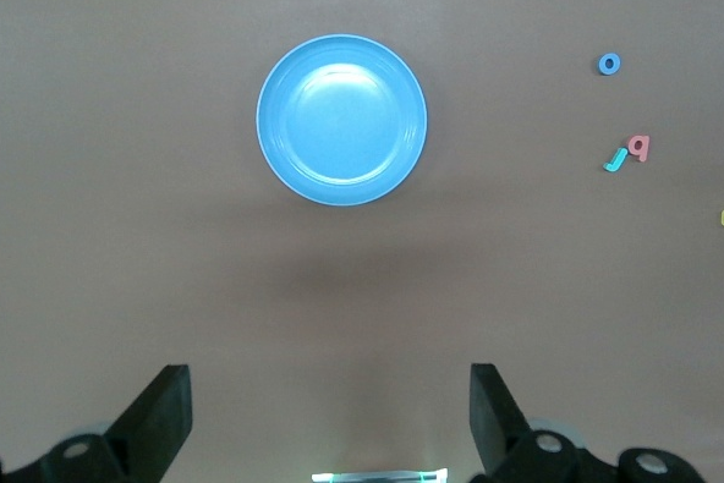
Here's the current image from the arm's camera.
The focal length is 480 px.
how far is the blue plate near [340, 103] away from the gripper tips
0.433 m
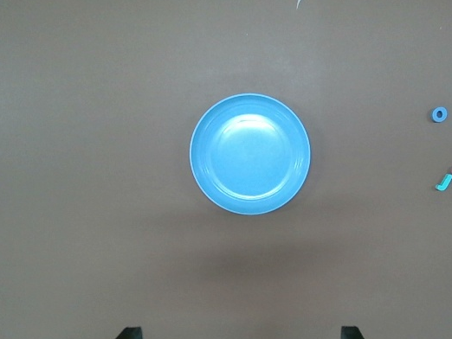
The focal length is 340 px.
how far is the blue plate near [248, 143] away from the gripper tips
0.433 m
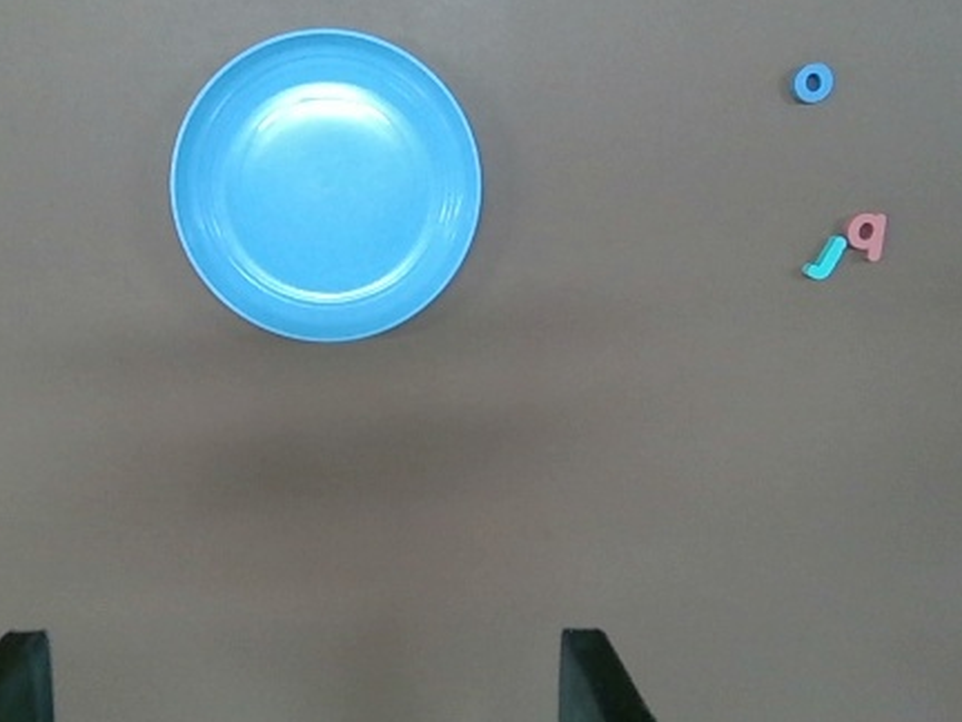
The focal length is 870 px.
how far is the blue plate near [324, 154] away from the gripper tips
0.433 m
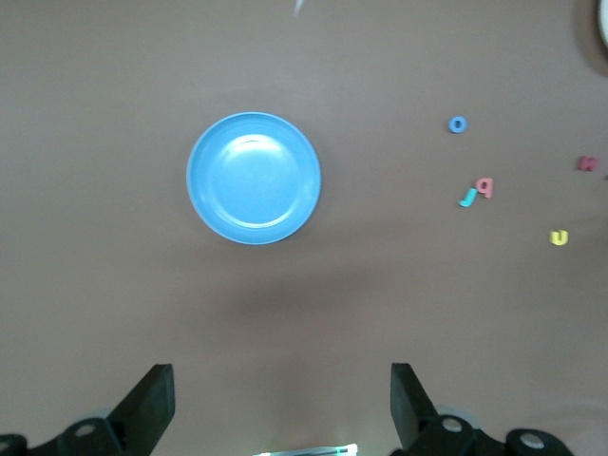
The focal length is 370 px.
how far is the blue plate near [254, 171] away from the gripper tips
0.436 m
